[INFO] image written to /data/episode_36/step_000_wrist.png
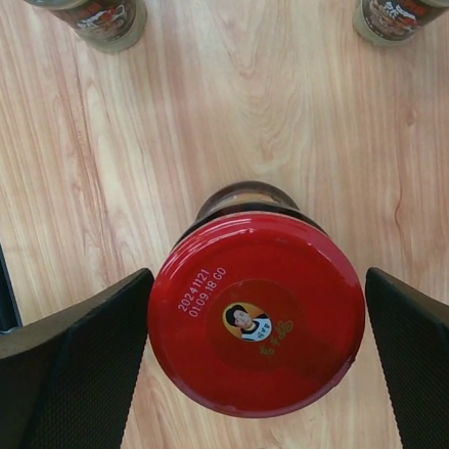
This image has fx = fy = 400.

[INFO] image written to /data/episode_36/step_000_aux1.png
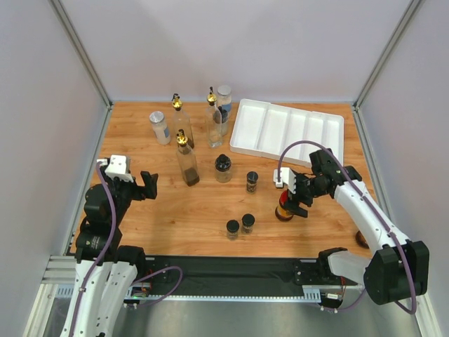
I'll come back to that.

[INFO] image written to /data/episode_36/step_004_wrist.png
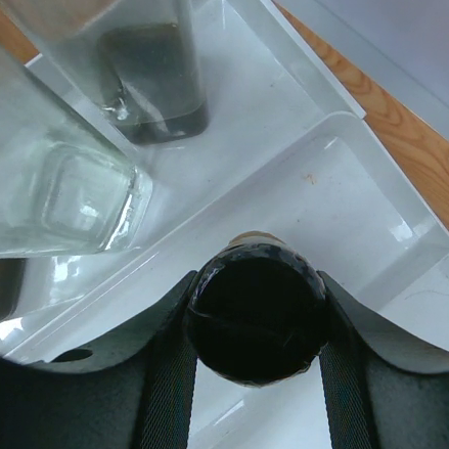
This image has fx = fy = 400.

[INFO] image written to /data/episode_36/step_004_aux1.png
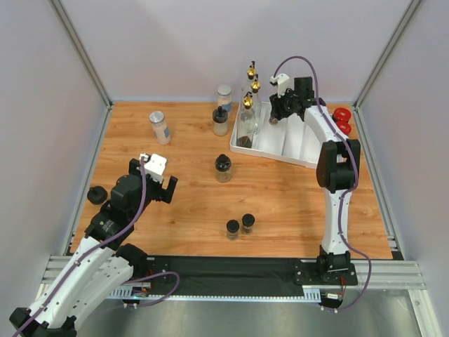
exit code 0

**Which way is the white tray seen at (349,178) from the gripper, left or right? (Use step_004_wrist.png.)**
right

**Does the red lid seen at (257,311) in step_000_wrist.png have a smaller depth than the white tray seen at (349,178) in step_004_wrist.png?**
Yes.

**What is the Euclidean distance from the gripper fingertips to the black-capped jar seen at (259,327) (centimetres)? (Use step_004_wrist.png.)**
3.6

